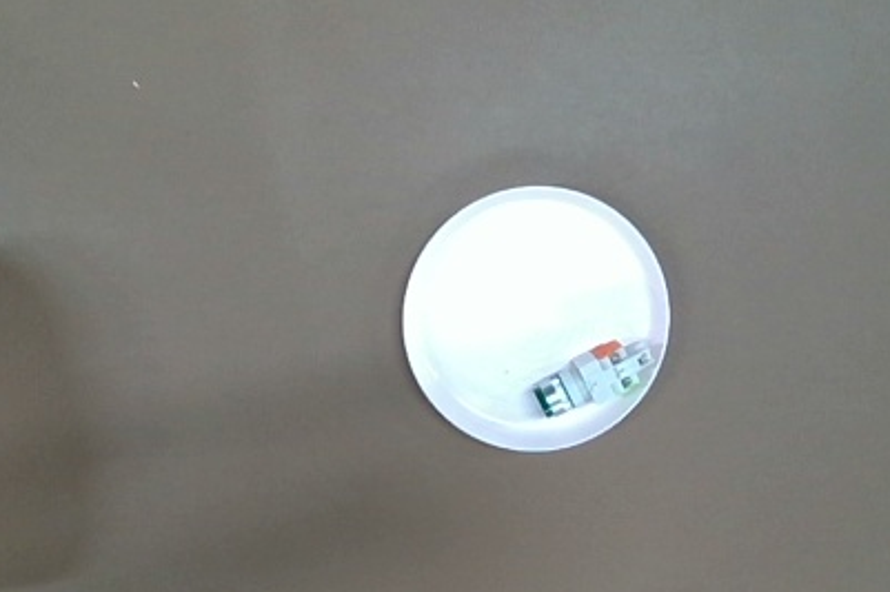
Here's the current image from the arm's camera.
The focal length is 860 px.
[request] How wide is the white plate at (535, 276) from the gripper's point of view?
[reply] 18.4cm
[request] what is distance of the white plate at (535, 276) to the camera
[reply] 60.2cm
